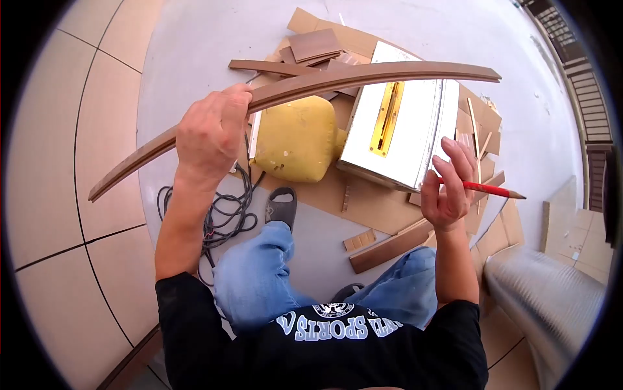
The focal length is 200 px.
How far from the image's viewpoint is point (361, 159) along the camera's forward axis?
0.466m

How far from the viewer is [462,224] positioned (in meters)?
0.269

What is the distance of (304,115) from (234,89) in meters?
0.297

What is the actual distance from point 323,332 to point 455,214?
0.253 meters

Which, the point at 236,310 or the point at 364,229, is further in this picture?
the point at 364,229

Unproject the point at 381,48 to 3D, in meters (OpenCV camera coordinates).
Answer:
(0.197, -0.429, 0.441)

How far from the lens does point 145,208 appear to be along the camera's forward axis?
30.50 inches

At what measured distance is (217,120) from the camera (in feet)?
0.597

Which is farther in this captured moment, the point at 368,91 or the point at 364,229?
the point at 364,229

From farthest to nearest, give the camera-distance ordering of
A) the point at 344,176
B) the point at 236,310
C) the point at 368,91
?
the point at 344,176 > the point at 368,91 > the point at 236,310

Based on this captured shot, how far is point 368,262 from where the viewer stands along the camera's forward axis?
76.3 centimetres

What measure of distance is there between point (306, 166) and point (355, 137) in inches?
5.72

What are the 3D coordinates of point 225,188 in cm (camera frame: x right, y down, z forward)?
(-34.9, -3.4, 74.4)

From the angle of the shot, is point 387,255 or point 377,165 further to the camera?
point 387,255

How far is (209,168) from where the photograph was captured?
0.216m

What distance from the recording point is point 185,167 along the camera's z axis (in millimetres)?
209

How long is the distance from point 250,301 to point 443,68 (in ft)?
1.507

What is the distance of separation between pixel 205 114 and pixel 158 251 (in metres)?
0.243

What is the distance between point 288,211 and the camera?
71.7 centimetres

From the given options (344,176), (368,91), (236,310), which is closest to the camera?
(236,310)

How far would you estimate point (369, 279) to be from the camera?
77.5 centimetres

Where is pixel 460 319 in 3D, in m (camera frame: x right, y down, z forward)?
(0.269, 0.224, 0.241)

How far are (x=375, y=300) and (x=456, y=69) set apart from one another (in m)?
0.599
